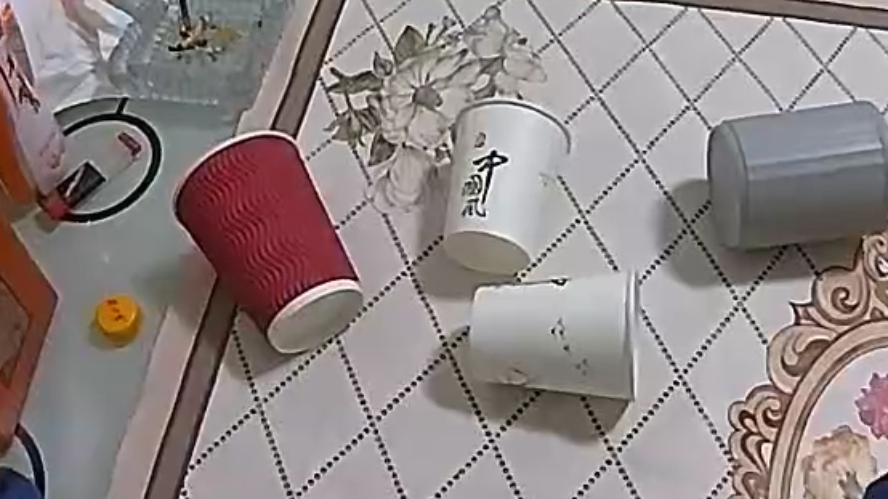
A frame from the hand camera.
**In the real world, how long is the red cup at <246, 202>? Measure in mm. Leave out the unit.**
129

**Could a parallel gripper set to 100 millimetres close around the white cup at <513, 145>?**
Yes.

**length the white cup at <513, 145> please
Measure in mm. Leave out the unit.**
106

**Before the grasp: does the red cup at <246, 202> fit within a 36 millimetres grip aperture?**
No.

